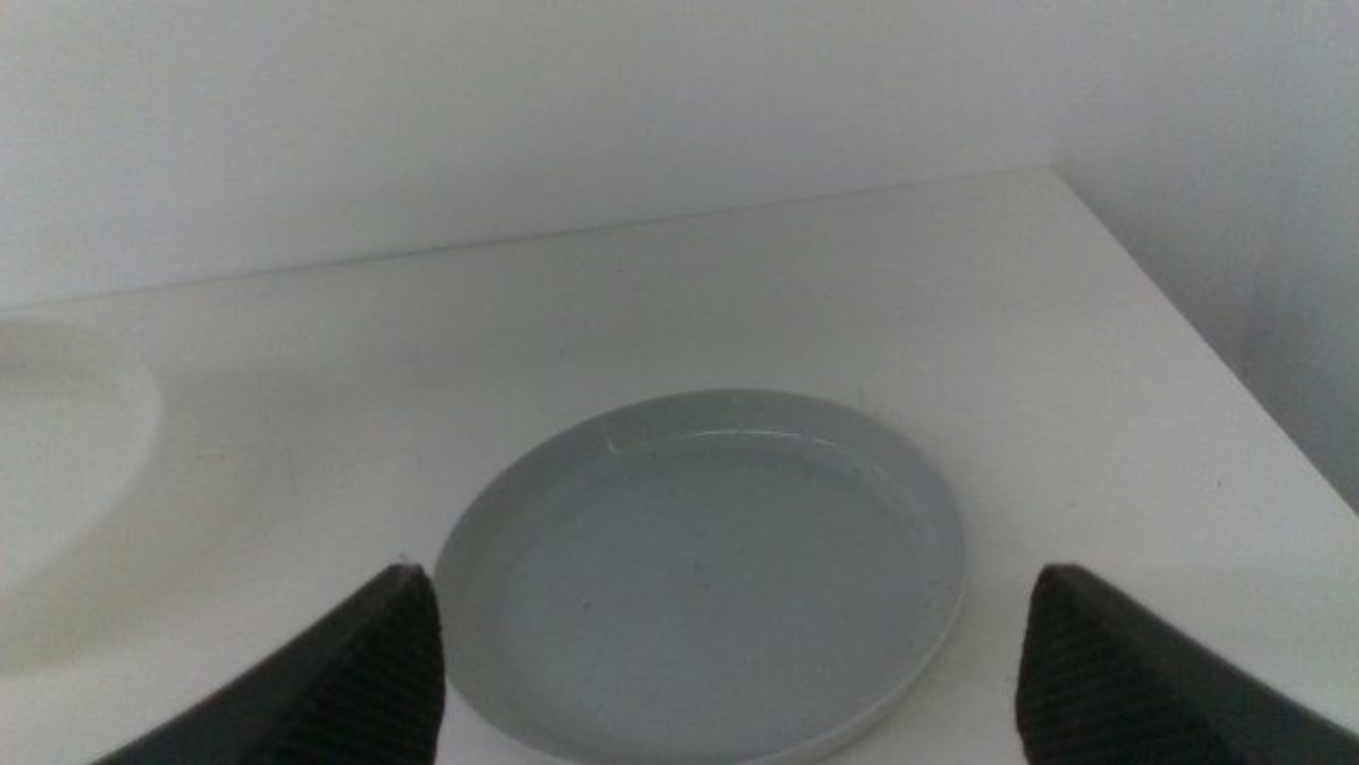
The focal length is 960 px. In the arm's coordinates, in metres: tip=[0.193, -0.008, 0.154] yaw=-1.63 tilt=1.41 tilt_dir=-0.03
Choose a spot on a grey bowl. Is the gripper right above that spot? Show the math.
Grey bowl: at (712, 572)
Where the gripper would land: below the picture
Gap right in the picture ≈ -0.016 m
Gap up in the picture ≈ 0.178 m
Picture right, in the arm's axes = (cos(yaw), sin(yaw)) = (cos(-1.63), sin(-1.63)) = (-0.059, -0.998)
Picture up, in the arm's axes = (-sin(yaw), cos(yaw)) = (0.998, -0.059)
Move = gap right × picture right + gap up × picture up = -0.016 × (-0.059, -0.998) + 0.178 × (0.998, -0.059) = (0.179, 0.005) m
Goal = tip + move = (0.193, -0.008) + (0.179, 0.005) = (0.372, -0.003) m
Length of the move = √(0.179² + 0.005²) = 0.179 m
Lined up (within 0.02 m)? 0.179 ≥ 0.02, so no
